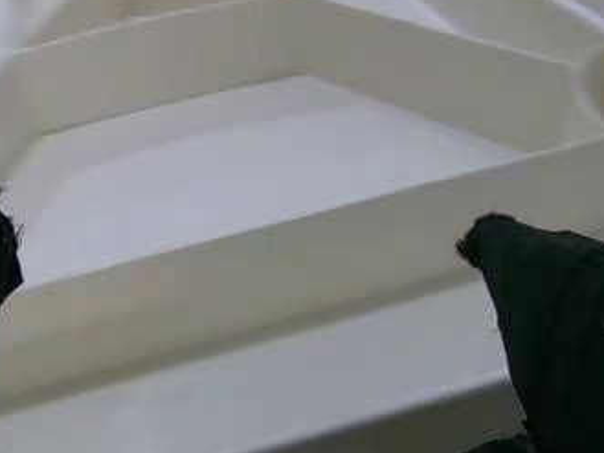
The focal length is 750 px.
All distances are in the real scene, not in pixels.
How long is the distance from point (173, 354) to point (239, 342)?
1.3 cm

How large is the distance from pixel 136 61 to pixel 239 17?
0.034 m

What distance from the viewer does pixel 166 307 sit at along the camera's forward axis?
13.8cm

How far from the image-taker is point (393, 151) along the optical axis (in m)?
0.207

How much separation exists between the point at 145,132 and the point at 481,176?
10.7 cm

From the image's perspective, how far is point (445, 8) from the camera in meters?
0.269

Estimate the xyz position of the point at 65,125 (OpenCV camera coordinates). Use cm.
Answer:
(-7.3, -3.1, 22.1)

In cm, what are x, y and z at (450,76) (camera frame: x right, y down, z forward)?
(4.0, -4.2, 21.0)

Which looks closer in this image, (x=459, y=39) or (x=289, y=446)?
(x=289, y=446)

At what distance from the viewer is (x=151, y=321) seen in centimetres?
13.9

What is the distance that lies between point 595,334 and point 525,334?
0.55 inches

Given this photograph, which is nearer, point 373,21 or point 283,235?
point 283,235

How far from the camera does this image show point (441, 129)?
214 millimetres

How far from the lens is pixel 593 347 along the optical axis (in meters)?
0.080

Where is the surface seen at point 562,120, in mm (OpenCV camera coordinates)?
(62, -26, 188)

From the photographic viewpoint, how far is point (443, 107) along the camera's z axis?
215 millimetres

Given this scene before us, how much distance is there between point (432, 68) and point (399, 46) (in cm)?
1.2

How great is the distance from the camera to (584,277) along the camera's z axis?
3.26 inches

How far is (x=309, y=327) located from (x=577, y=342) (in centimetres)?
7.2

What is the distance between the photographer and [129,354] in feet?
0.460

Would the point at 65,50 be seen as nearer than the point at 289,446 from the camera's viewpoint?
No
